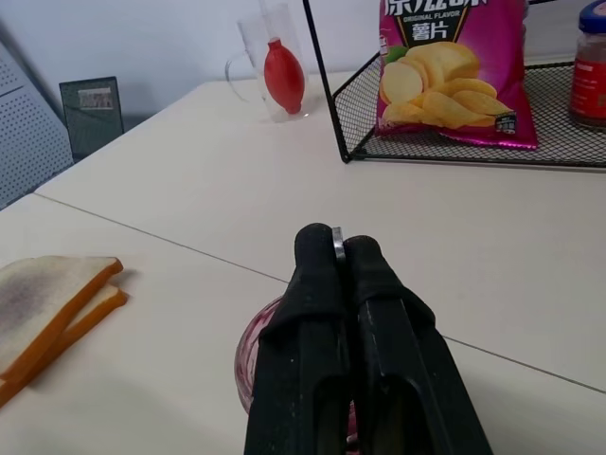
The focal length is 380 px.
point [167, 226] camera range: 36.5cm
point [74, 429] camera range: 21.4cm
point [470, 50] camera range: 25.8cm
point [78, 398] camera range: 23.2cm
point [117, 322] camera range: 27.6cm
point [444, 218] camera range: 26.2cm
